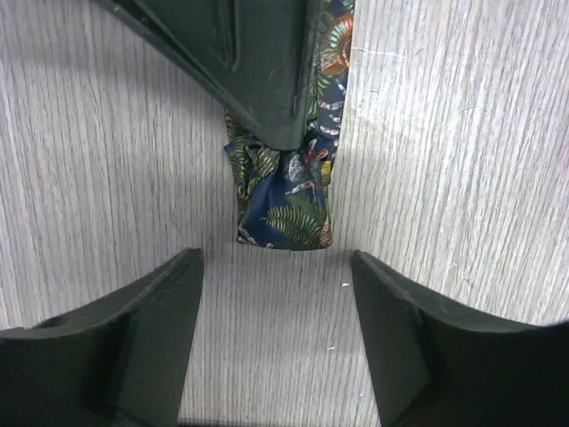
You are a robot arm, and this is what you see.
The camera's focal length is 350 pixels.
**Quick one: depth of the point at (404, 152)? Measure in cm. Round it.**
Its depth is about 14 centimetres.

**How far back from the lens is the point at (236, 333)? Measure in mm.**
That's 166 millimetres.

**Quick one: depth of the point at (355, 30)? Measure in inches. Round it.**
5 inches or so.

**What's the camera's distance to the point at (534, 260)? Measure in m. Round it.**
0.16 metres from the camera.

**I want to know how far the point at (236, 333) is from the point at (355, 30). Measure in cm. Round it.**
Around 14 centimetres, point to point.

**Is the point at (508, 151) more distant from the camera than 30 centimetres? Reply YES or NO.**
NO

